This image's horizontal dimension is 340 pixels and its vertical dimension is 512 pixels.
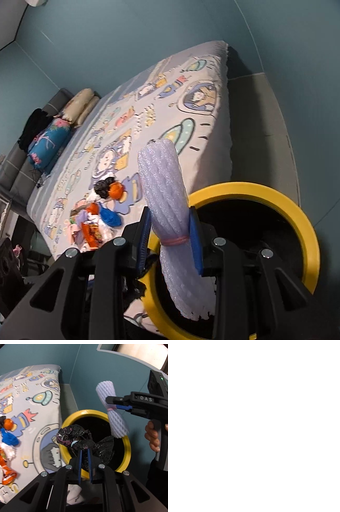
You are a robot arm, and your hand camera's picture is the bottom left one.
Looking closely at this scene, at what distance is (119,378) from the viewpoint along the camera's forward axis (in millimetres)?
404

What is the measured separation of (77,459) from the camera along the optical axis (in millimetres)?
91

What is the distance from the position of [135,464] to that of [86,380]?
930 millimetres

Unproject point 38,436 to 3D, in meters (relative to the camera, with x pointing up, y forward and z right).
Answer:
(-0.031, 0.265, -0.175)

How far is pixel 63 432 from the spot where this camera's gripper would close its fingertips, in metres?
0.056

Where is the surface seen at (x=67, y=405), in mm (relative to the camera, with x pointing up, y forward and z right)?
(343, 1143, -244)

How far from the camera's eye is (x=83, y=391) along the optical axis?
939mm

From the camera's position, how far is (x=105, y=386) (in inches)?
6.72

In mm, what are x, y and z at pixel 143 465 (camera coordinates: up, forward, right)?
(-189, 287, 309)

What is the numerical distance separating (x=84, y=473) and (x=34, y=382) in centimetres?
73.5

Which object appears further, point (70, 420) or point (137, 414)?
point (70, 420)

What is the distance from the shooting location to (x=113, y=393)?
17.1cm

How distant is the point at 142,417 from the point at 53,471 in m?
0.439

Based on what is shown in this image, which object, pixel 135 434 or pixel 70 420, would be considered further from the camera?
pixel 135 434

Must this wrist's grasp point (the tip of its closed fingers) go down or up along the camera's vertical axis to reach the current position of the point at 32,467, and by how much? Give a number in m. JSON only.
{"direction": "down", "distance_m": 0.086}

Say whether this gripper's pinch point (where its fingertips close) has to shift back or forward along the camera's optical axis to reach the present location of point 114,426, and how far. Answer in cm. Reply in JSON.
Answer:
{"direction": "forward", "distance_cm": 4.8}

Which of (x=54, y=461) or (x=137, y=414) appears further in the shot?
(x=54, y=461)

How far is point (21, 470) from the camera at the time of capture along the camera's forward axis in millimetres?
173

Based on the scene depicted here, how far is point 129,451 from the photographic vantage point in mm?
262

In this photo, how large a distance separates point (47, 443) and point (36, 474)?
0.120 meters

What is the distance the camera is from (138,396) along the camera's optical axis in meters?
0.102

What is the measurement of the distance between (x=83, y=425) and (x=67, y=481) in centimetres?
28.9

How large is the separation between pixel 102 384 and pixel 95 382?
0.602 meters

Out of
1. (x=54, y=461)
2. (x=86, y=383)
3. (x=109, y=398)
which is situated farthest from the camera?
(x=86, y=383)

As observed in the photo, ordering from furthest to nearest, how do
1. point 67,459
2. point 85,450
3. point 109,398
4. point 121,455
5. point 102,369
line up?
point 102,369 > point 121,455 > point 67,459 > point 109,398 > point 85,450

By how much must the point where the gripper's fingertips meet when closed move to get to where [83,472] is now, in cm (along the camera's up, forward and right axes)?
(-7.2, 5.2, -0.1)

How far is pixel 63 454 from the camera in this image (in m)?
0.194
